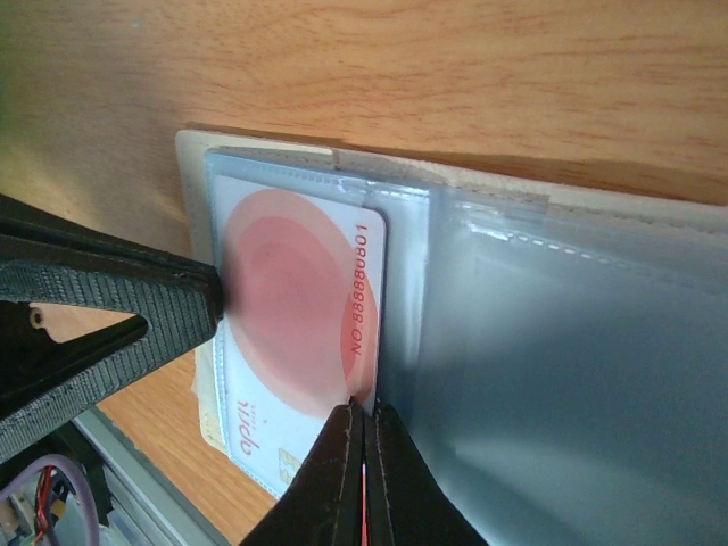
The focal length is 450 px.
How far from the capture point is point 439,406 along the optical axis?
8.7 centimetres

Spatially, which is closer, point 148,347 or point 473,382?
point 473,382

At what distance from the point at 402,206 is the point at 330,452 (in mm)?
43

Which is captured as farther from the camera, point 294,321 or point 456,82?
point 294,321

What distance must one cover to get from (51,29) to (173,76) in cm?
7.8

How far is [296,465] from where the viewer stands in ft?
0.378

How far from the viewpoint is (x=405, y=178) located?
0.080 m

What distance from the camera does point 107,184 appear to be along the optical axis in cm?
16.5

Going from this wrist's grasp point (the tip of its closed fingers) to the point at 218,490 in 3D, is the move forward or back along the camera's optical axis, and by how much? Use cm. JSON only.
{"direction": "forward", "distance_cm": 8.9}

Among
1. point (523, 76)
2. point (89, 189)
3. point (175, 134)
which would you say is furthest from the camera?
point (89, 189)

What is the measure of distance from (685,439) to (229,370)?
0.338ft

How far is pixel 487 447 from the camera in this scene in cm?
8.3

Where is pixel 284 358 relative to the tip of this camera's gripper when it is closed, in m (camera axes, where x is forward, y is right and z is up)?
(0.012, -0.019, 0.013)

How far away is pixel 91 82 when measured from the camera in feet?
0.492

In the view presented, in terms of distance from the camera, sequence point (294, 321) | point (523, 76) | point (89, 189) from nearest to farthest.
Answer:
point (523, 76) < point (294, 321) < point (89, 189)

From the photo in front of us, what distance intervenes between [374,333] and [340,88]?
0.048m

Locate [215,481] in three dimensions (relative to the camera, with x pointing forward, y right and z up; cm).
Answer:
(18.4, -6.0, -8.8)

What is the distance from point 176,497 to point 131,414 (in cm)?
5.9

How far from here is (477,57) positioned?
6.8 centimetres

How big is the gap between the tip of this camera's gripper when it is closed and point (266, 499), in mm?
86

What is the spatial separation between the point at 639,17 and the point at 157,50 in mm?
114

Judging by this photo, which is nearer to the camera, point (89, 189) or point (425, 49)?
point (425, 49)

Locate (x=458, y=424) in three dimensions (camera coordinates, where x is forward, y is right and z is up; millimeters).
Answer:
(85, 19, -30)

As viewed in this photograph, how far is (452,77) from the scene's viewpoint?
0.071 m

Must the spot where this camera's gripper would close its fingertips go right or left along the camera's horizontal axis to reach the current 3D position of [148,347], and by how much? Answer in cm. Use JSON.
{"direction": "left", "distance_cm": 5.1}

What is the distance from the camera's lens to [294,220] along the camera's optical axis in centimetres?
9.5

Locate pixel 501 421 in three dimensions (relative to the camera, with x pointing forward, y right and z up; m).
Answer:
(0.079, 0.025, -0.027)
